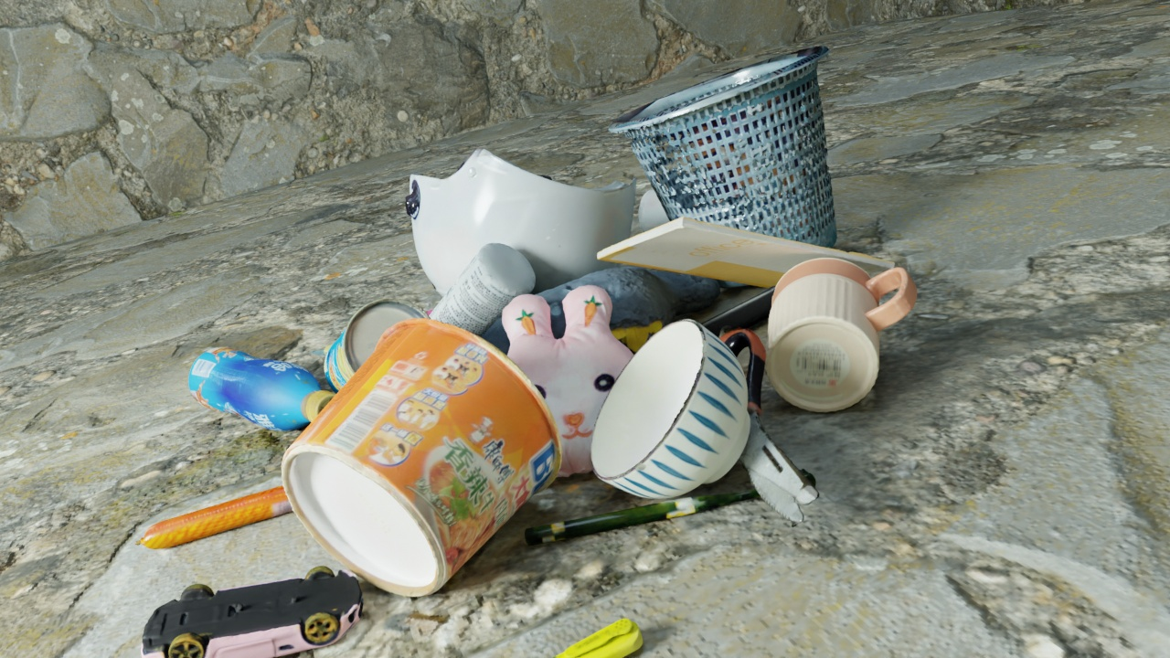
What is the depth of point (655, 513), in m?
0.52
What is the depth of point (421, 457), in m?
0.47
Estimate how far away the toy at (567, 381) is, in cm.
62.8
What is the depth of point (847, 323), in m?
0.59
